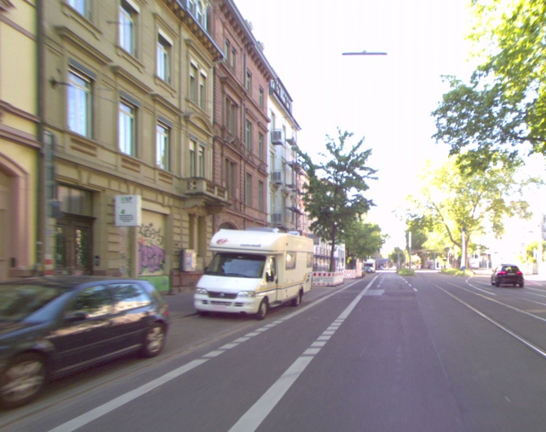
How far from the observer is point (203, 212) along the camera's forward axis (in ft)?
75.0

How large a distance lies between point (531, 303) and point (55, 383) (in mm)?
14579

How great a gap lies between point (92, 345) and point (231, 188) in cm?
2125

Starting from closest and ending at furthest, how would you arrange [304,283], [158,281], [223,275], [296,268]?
[223,275] → [296,268] → [304,283] → [158,281]

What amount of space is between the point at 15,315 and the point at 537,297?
1740 cm

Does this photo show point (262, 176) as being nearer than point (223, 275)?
No

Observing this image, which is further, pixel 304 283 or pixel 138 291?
pixel 304 283

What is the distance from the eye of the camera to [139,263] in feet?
60.4

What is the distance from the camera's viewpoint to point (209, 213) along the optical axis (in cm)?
2334

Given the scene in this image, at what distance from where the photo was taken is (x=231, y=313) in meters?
11.8

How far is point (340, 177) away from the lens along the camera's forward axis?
35.6m

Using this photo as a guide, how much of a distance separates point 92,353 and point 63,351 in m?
0.43

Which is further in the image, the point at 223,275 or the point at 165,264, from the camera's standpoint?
the point at 165,264

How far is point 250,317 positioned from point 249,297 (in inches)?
22.3

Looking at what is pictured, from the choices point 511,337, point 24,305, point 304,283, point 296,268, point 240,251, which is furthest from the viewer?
point 304,283

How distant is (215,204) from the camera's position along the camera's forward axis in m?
22.4

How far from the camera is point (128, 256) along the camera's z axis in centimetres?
1776

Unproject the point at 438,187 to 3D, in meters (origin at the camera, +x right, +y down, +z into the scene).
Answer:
(24.77, -4.54, 57.42)

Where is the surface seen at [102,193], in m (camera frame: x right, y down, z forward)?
(-5.45, -0.64, 16.34)

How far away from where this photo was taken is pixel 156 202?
19.1m

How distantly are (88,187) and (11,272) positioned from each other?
365 centimetres

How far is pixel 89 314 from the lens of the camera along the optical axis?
6.64 meters

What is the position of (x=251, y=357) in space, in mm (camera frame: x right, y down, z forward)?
(-344, 2658, 7747)
